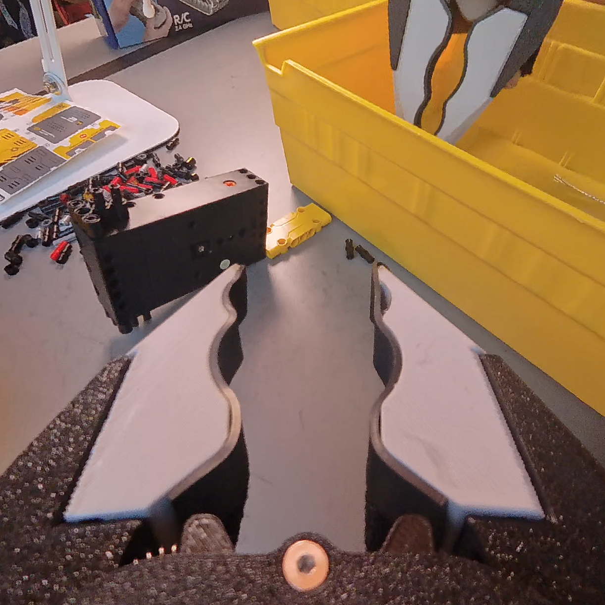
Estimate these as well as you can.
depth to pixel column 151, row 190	33.1 centimeters.
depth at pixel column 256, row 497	18.4 centimeters.
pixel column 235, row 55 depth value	49.3 centimeters.
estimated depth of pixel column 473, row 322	23.9 centimeters.
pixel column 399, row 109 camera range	26.5 centimeters.
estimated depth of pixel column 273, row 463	19.3 centimeters.
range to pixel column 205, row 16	54.3 centimeters.
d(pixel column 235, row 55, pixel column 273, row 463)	48.4 centimeters.
